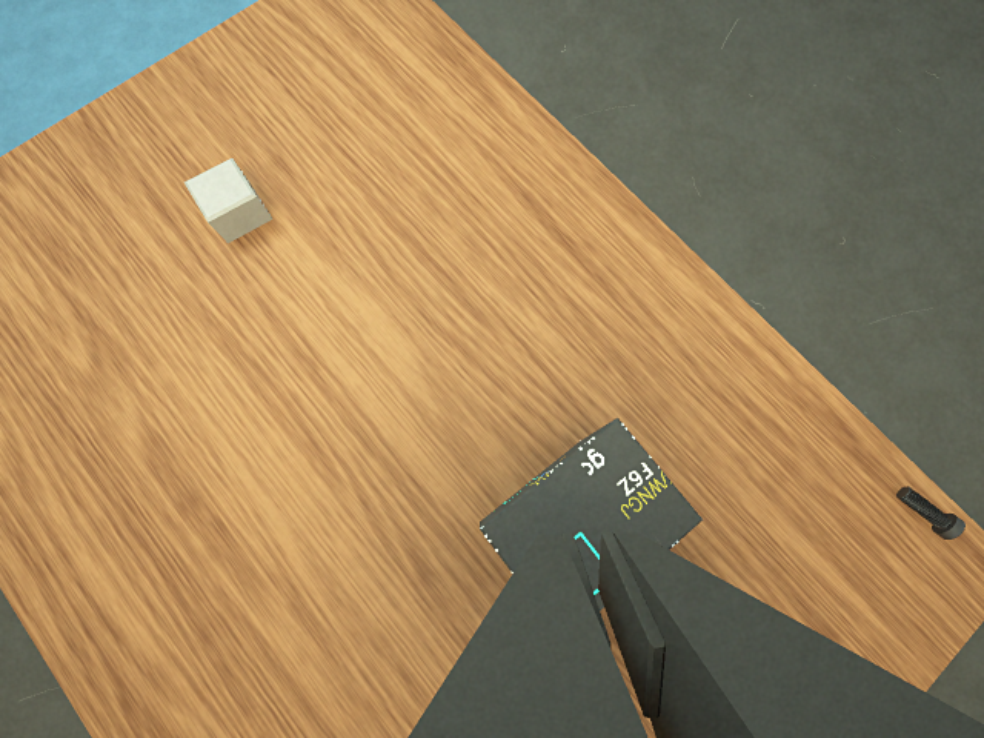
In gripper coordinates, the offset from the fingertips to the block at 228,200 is 6 inches to the left, 3 inches up and 8 inches forward.
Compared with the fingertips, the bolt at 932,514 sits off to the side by 8 inches to the right.
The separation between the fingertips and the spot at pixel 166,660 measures 9 inches.
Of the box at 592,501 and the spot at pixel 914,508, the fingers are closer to the box at 592,501.
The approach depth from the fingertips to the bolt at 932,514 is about 5 inches.
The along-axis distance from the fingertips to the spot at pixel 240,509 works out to 6 inches.
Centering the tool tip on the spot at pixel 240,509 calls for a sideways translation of 5 inches to the left.
